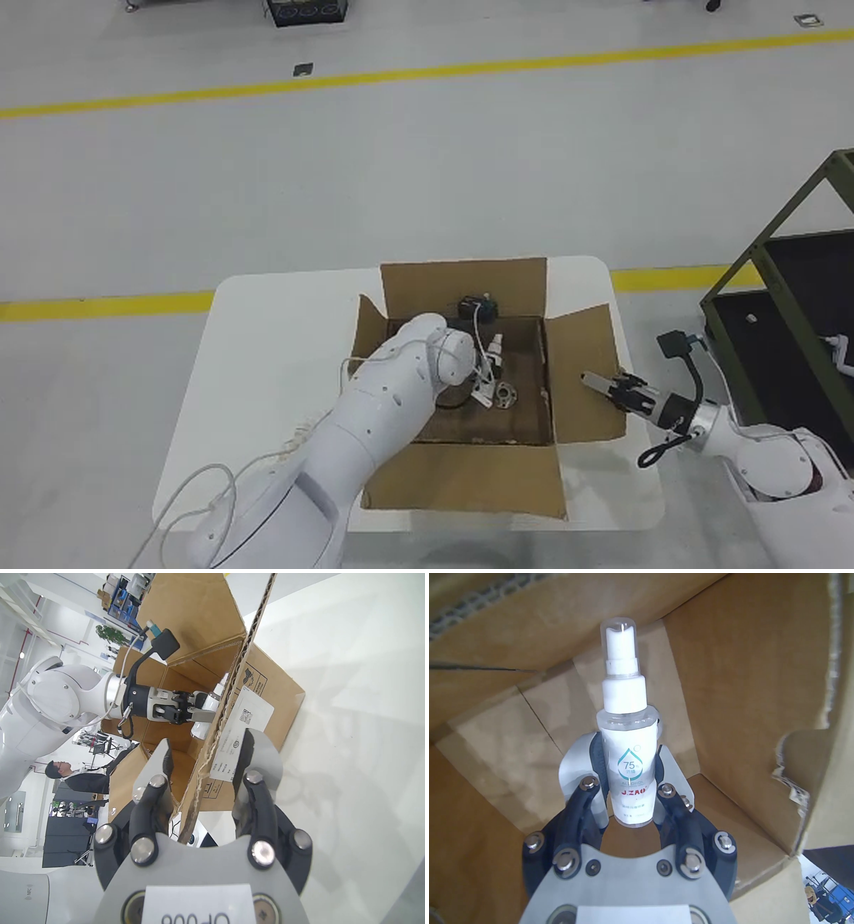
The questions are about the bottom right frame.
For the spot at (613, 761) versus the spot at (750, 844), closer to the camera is the spot at (613, 761).
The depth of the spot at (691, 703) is 22.7 cm.
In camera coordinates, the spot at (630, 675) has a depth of 9.6 cm.
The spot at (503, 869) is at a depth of 16.1 cm.
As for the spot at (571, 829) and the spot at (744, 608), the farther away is the spot at (744, 608).
